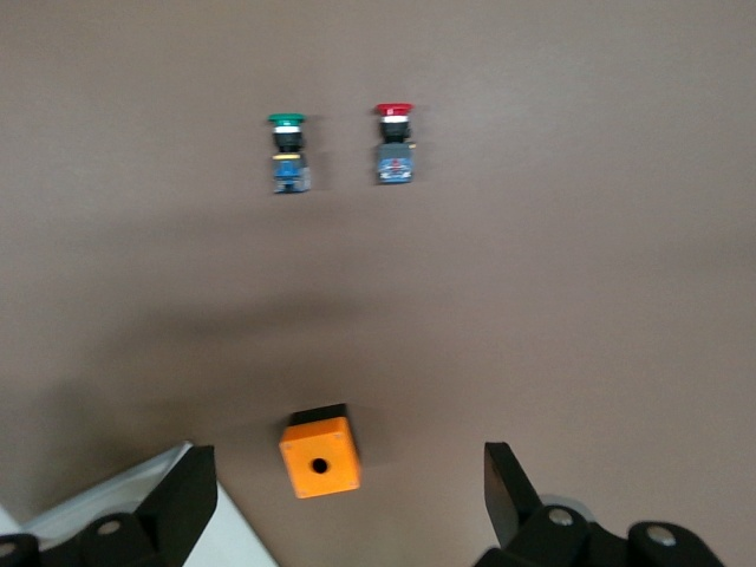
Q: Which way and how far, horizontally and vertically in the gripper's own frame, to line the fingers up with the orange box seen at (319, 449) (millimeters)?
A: You'd move 55 mm to the left and 165 mm down.
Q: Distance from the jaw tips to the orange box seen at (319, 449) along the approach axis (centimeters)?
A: The orange box seen at (319, 449): 33.5 cm.
